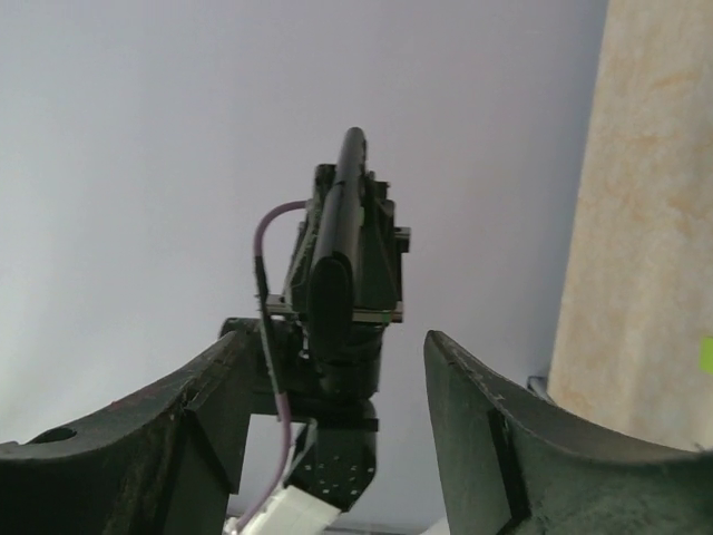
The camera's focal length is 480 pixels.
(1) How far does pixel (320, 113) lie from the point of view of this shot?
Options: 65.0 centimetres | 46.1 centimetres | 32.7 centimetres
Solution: 65.0 centimetres
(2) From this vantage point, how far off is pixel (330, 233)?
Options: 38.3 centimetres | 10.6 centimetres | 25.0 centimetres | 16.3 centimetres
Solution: 16.3 centimetres
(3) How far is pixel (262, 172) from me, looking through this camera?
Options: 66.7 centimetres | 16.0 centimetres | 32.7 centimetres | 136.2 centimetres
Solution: 66.7 centimetres
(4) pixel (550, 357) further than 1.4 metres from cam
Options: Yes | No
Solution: No
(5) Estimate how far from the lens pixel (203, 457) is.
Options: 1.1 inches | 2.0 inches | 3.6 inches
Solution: 3.6 inches
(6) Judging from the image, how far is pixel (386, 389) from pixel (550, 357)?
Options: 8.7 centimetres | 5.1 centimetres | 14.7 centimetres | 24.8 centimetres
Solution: 24.8 centimetres
